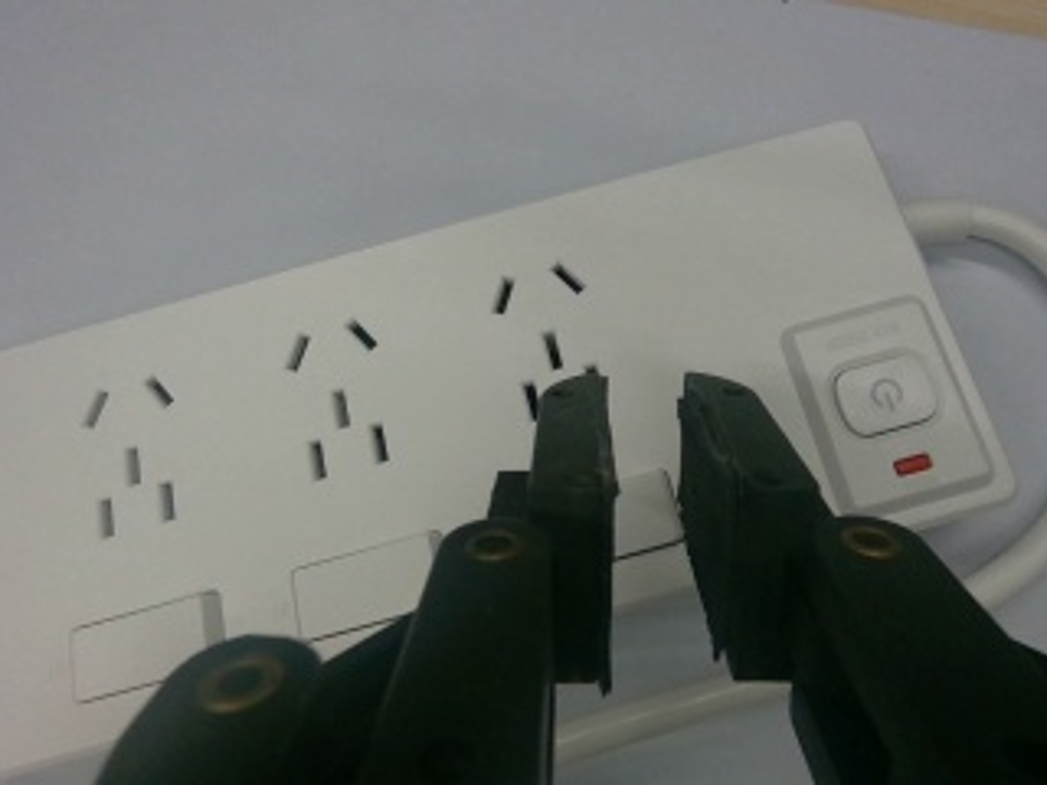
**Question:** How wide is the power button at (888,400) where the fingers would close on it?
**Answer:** roughly 17 mm

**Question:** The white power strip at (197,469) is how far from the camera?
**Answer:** roughly 141 mm

